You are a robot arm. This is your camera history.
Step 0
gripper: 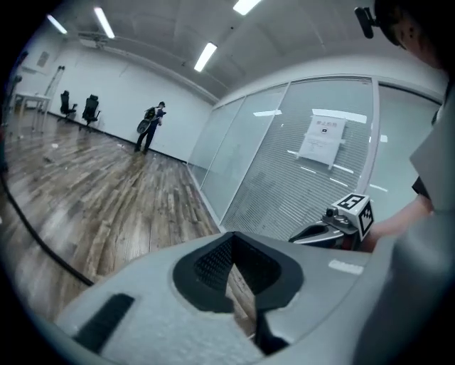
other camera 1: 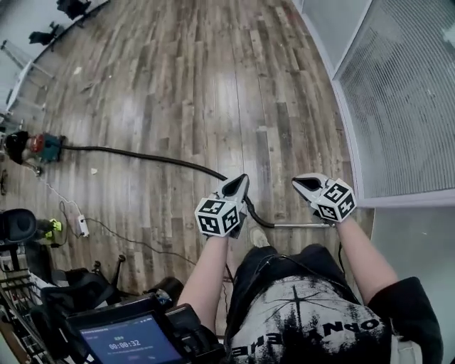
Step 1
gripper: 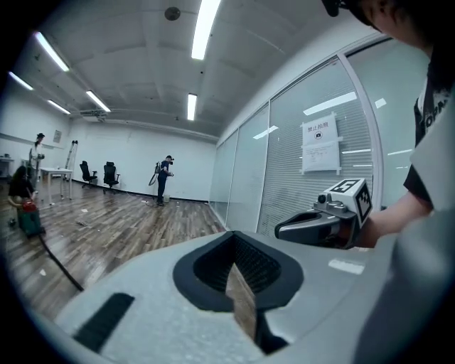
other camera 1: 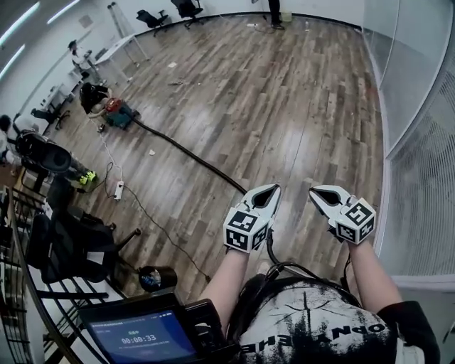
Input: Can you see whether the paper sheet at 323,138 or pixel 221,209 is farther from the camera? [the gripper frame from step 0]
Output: Pixel 221,209
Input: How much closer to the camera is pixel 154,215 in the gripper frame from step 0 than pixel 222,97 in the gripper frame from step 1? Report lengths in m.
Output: 1.74 metres
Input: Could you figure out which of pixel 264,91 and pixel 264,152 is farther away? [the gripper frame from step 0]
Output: Pixel 264,91
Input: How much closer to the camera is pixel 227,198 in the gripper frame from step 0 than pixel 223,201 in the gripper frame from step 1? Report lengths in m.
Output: 1.16 metres
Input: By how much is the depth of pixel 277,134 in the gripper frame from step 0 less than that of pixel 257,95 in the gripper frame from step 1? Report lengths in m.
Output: 0.58 metres
